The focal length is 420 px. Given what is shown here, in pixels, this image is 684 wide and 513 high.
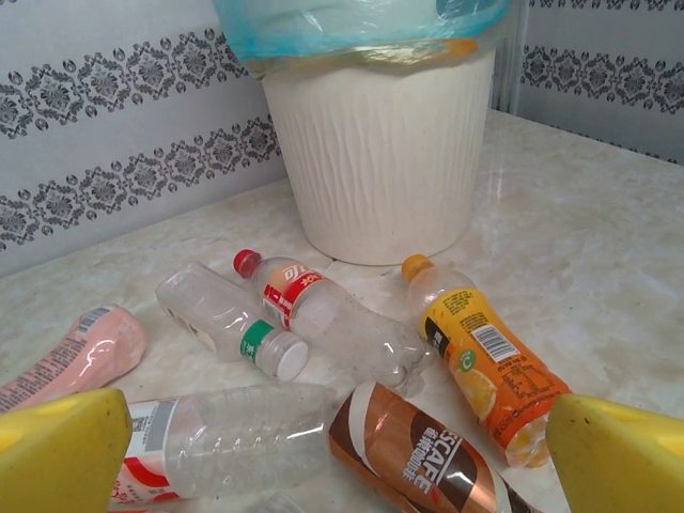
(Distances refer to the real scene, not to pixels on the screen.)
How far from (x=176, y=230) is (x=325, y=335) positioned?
1.170ft

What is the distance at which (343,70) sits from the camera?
345 millimetres

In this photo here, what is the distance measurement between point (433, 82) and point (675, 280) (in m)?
0.303

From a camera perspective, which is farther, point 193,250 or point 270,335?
point 193,250

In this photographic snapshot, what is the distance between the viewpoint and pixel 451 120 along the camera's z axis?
15.17 inches

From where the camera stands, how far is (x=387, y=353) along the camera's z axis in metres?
0.308

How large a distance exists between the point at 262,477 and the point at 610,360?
29.0cm

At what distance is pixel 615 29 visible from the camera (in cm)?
64.0

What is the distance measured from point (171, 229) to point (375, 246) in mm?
327

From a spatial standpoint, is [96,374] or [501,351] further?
[96,374]

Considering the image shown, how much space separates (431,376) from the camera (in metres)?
0.355

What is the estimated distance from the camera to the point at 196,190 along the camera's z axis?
65.8 cm

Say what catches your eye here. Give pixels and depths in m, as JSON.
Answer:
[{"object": "brown bottle", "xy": [428, 454], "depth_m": 0.245}, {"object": "bin", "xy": [374, 150], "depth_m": 0.388}]

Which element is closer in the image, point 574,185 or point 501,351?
point 501,351

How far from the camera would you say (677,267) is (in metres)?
0.415

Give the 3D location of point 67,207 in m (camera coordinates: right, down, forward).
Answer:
(-0.373, -0.073, 0.581)

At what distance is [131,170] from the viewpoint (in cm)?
59.9

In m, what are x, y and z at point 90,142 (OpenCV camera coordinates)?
(-0.328, -0.157, 0.558)
